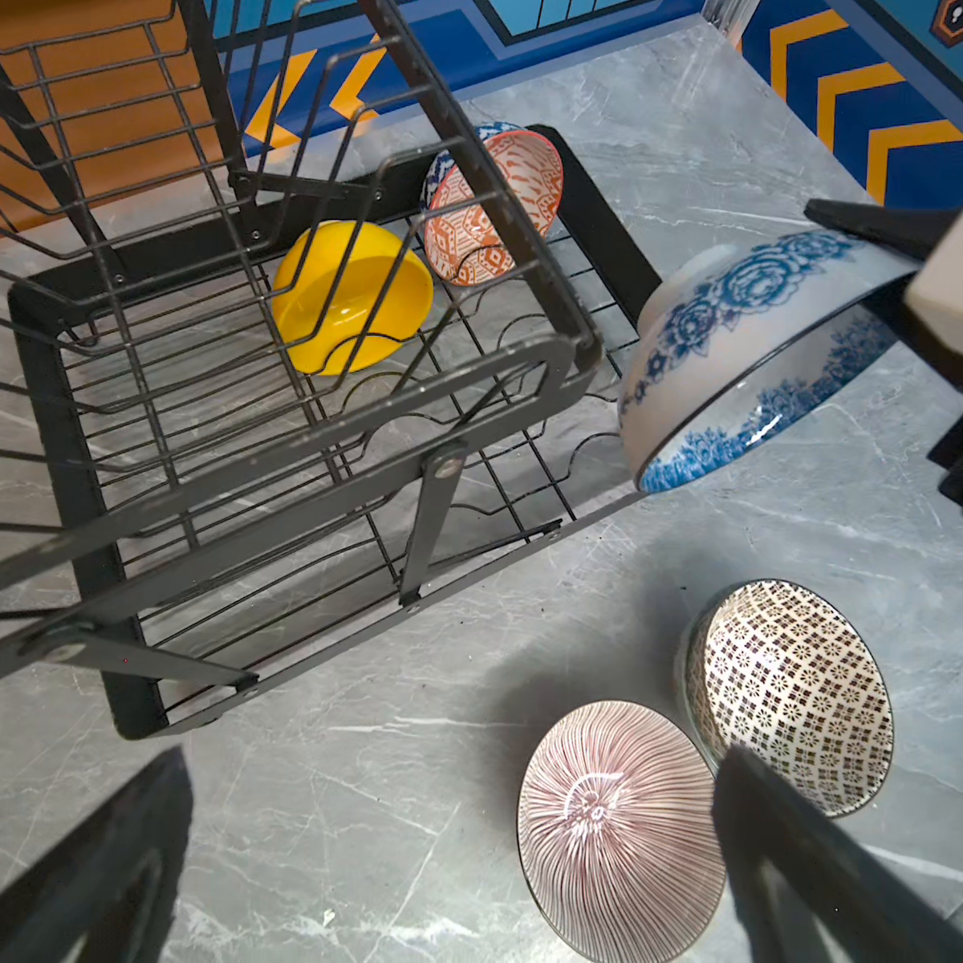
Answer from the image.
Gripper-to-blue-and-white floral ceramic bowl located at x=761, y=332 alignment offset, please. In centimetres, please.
right 9.3 centimetres and up 5.0 centimetres
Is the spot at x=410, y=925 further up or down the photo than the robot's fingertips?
down
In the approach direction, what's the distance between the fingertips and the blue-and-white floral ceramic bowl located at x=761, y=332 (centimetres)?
about 10.0 centimetres
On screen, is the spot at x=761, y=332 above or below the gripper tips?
above
